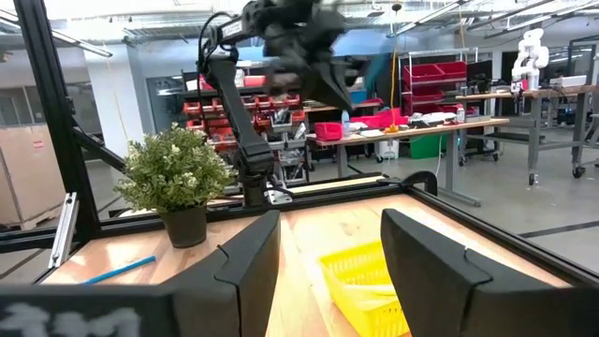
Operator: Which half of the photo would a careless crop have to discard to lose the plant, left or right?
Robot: left
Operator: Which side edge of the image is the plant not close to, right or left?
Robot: right
